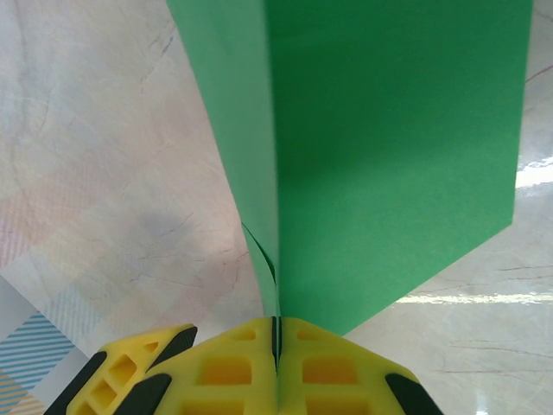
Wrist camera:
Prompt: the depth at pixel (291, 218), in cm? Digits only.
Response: 13

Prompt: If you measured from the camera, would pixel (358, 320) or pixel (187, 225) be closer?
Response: pixel (358, 320)

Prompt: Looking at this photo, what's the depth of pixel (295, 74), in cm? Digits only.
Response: 10

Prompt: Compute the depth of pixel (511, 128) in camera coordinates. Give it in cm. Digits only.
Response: 9

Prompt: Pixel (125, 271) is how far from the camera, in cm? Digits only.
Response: 26

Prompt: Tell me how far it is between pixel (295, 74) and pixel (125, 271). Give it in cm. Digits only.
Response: 22

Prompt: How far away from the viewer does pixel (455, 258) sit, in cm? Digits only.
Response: 12

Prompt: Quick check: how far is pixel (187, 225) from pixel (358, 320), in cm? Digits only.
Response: 10

